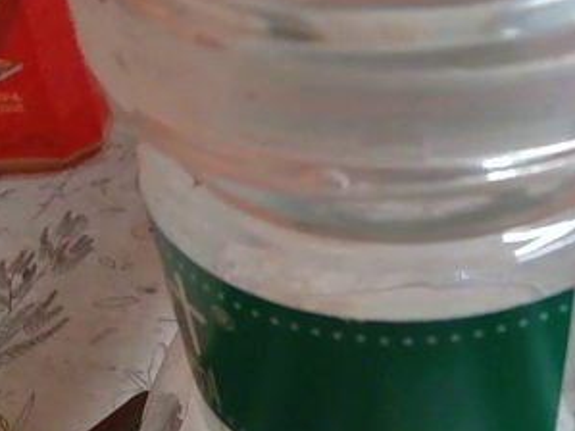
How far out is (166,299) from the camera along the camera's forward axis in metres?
0.239

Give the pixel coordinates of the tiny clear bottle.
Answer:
(393, 368)

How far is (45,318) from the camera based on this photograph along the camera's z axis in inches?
9.33

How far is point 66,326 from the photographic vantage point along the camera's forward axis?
0.234m

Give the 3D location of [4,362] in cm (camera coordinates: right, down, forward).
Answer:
(-7.8, 4.1, 22.4)

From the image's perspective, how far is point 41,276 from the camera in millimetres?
252

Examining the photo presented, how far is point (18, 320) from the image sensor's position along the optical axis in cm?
23.7

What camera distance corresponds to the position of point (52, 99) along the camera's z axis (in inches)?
11.04

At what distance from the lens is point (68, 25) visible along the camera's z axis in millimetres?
274

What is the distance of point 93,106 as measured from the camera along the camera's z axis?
0.294 metres
